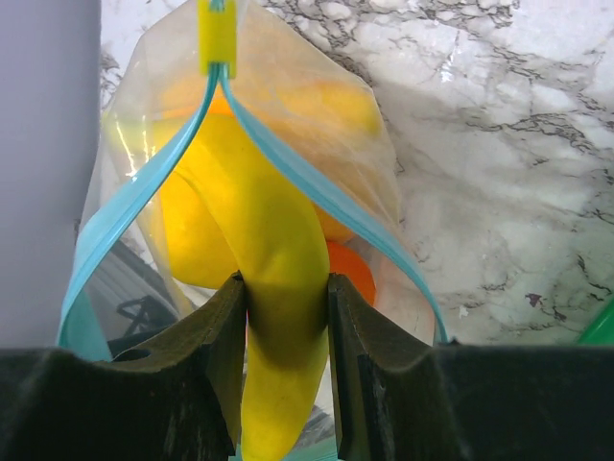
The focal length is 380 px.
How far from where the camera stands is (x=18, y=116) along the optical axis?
46.3 centimetres

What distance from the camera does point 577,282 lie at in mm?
221

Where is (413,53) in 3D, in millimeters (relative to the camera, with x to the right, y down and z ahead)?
(67, -117, 243)

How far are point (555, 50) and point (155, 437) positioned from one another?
0.249 metres

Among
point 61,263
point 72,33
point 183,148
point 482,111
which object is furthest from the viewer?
point 61,263

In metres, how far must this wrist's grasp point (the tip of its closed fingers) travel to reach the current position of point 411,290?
0.161

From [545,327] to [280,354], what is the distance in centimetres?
18.9

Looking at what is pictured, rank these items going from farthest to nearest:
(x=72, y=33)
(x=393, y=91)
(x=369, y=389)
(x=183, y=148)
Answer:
(x=72, y=33) → (x=393, y=91) → (x=183, y=148) → (x=369, y=389)

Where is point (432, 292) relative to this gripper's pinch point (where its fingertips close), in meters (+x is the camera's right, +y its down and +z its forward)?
(0.096, 0.024, 0.127)

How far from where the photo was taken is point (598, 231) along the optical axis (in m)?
0.209

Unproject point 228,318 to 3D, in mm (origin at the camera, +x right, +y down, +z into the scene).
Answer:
(-22, 23, 100)

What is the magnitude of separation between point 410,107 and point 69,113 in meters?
0.475

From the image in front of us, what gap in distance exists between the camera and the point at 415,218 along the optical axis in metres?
0.270

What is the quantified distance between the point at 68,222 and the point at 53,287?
121 millimetres

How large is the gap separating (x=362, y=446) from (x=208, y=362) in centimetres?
3.6

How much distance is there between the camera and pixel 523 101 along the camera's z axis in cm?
21.5

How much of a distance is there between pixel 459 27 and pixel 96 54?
1.568ft

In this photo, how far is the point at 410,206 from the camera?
0.886 feet

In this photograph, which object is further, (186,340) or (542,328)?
(542,328)

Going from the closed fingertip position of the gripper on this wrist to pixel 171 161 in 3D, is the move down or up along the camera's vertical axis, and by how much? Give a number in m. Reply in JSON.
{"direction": "up", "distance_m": 0.043}

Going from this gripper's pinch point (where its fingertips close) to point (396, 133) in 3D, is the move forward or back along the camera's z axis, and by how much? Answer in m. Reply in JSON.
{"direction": "forward", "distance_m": 0.113}

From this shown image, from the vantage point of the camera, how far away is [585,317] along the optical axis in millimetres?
223

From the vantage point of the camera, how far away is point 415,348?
0.075 metres

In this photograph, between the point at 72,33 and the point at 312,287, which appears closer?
the point at 312,287

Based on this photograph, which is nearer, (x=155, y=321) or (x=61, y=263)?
(x=155, y=321)

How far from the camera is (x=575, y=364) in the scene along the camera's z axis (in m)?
0.032

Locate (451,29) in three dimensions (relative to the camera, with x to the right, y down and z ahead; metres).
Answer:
(0.086, -0.124, 0.227)
